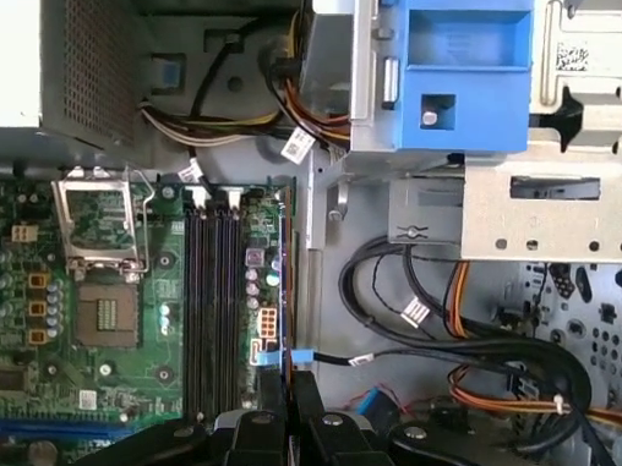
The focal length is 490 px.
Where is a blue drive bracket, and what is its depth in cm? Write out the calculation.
Position in the image: (460, 9)
Edge pixels: (392, 53), (530, 53)
Apparent span = 530 - 392 = 138 px
Physical span ≈ 4.1 cm
Depth = focal length × physical span / apparent span = 490 × 4.1 / 138 = 14.6 cm
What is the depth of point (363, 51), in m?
0.151
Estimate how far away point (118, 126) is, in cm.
24.8
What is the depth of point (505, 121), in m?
0.147
